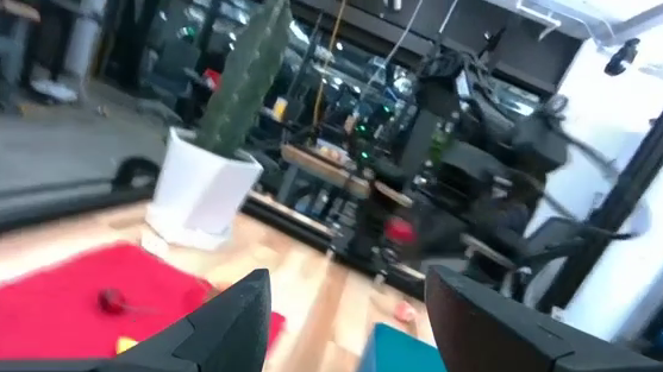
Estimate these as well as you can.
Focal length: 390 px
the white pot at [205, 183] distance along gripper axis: 16.1 inches
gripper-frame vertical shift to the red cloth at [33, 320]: 5.2 inches down
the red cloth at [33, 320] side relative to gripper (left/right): left
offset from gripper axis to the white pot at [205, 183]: 6.1 inches to the left, 3.2 inches down
